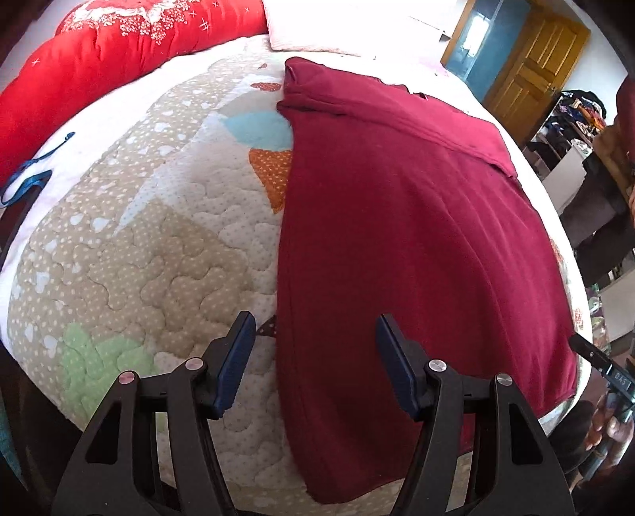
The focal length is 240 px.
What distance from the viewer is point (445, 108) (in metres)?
0.299

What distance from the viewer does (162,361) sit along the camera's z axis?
0.105m

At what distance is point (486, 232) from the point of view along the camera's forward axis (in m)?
0.189

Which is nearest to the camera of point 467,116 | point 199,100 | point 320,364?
point 320,364

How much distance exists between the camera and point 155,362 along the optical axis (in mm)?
103

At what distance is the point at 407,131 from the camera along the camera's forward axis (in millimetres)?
246

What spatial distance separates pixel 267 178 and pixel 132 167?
5.00 inches

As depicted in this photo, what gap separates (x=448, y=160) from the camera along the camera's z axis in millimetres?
236

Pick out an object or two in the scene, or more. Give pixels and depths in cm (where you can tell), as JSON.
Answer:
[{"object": "blue strap", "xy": [28, 183]}, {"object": "wooden door", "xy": [532, 67]}, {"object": "quilted bedspread", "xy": [158, 254], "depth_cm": 13.1}, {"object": "red quilt", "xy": [99, 64]}, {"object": "dark red garment", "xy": [404, 246], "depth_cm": 15.9}]

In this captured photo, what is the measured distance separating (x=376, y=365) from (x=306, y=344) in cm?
3.9

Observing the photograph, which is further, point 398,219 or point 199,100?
point 199,100

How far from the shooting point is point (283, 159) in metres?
0.193

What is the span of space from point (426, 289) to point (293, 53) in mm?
515

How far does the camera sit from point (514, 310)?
5.98 inches

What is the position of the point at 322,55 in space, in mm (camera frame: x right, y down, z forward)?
(16, -436, 384)

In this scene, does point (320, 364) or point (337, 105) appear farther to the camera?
point (337, 105)

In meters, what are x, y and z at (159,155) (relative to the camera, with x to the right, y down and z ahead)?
(-0.138, -0.093, 0.171)

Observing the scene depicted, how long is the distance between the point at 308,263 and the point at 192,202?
0.093m
